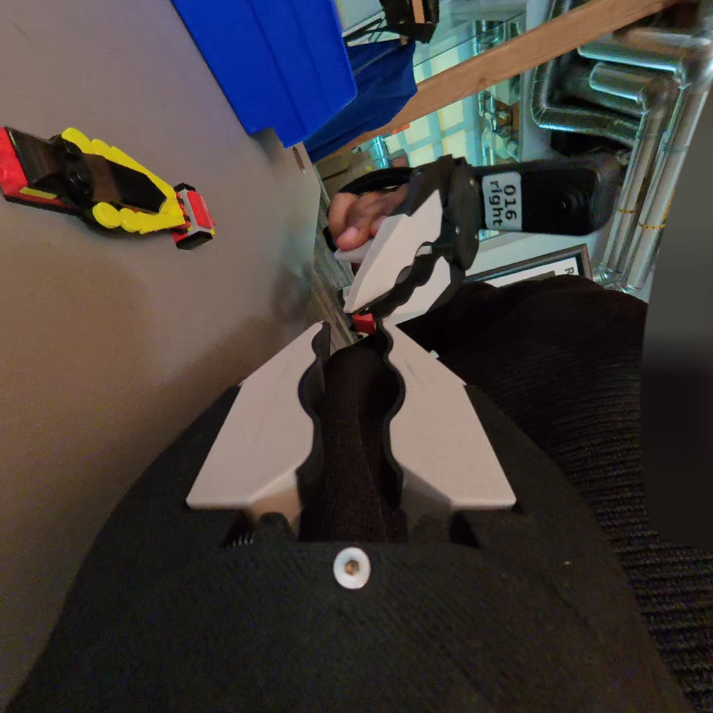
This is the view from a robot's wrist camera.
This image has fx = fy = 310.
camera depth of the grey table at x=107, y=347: 0.11 m
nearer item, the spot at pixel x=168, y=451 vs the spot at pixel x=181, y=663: The spot at pixel x=181, y=663
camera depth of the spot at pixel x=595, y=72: 2.30 m
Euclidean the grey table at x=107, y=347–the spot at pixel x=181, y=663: 0.10 m
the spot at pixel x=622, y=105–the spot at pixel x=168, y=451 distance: 3.62 m
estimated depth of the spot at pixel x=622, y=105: 2.35 m
